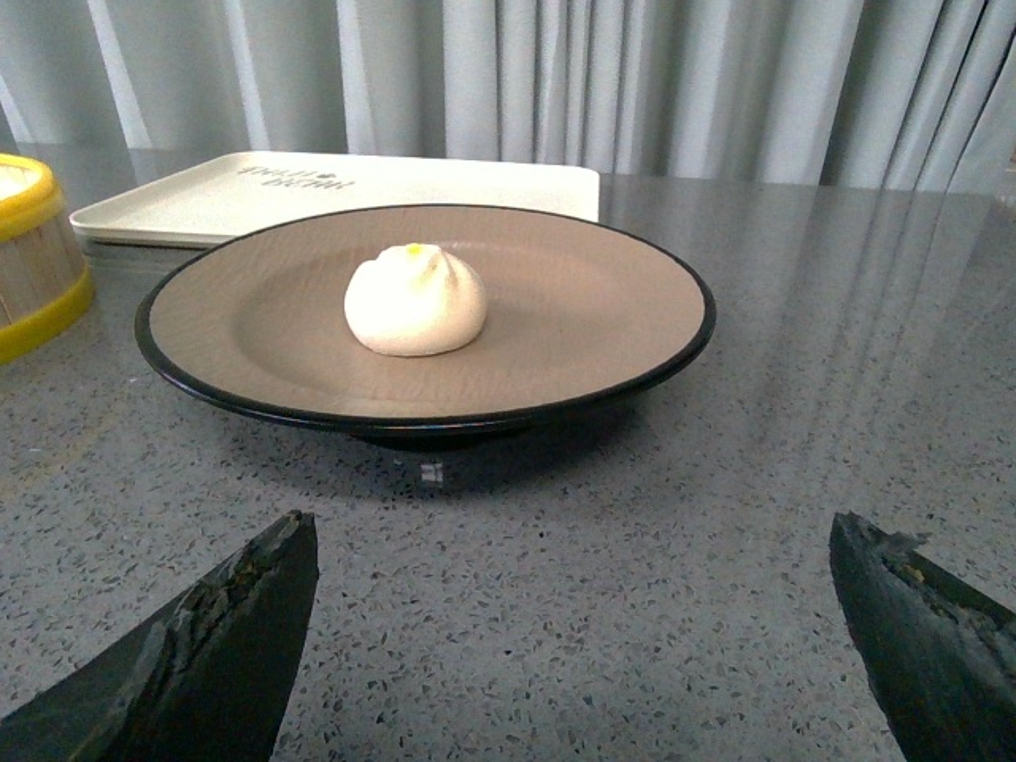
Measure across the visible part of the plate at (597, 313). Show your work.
Real span ≈ 20.4 cm
Edge pixels: (137, 321), (713, 321)
Span in the image = 713 - 137 = 576 px
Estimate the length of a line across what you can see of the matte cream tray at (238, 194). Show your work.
Real span ≈ 43.1 cm
Edge pixels: (84, 208), (597, 175)
Span in the image = √((597 - 84)² + (208 - 175)²) = 514 px
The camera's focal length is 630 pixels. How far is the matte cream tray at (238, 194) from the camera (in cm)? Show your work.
Distance from the camera = focal length · real span / span in the image = 630 · 43.1 / 514 = 52.8 cm
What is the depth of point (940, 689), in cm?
7.7
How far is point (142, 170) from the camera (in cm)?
66.7
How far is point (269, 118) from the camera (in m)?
0.691
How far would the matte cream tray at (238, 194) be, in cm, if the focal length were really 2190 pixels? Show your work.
Distance from the camera = focal length · real span / span in the image = 2190 · 43.1 / 514 = 183.6 cm
